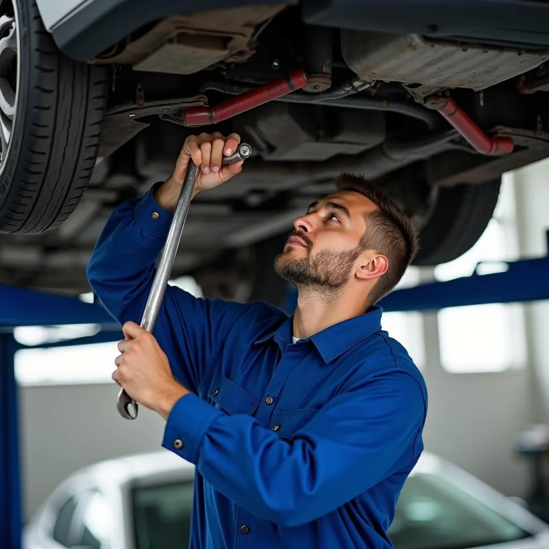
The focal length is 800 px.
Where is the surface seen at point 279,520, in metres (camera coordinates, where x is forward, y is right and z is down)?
(1.24, 0.01, 0.38)

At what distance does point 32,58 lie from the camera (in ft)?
4.37

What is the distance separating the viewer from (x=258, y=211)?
2932 millimetres

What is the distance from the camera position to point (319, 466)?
1.24 metres

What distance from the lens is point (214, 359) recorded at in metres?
1.80

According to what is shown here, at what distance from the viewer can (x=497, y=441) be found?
10492 mm

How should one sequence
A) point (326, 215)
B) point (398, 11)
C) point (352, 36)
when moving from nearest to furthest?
point (398, 11)
point (352, 36)
point (326, 215)

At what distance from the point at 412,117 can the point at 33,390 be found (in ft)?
22.3

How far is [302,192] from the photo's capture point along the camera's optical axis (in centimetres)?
273

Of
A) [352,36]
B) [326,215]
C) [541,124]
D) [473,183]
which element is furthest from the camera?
[473,183]

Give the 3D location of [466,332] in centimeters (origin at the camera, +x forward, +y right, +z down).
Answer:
(1066, 255, 77)

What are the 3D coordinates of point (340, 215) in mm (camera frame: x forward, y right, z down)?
(1694, 140, -124)

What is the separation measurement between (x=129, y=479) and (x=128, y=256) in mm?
1510

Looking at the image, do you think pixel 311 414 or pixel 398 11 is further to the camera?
pixel 311 414

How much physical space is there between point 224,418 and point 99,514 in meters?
1.94

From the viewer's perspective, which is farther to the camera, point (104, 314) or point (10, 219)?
point (104, 314)

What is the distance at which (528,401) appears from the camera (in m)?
11.0

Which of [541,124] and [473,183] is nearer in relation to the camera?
[541,124]

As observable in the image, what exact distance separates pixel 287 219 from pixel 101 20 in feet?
5.83

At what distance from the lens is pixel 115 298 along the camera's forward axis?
1756 millimetres

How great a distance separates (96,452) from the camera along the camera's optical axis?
8.38 metres

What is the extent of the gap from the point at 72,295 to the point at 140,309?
2957mm

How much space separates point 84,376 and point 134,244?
7238mm
